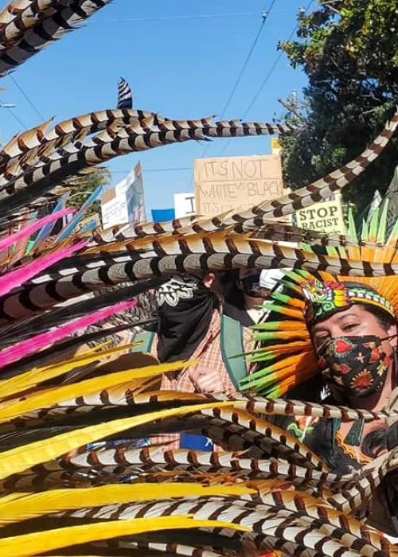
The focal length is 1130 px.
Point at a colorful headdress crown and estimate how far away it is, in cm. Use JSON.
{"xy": [338, 298], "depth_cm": 272.5}
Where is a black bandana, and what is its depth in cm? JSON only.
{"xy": [182, 317], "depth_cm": 380.0}
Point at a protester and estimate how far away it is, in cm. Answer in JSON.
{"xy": [208, 333], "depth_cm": 365.1}
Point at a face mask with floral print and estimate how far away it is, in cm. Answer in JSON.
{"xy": [354, 364], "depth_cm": 266.9}
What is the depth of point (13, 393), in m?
1.839
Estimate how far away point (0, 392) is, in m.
1.836
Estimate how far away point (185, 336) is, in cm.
374.0
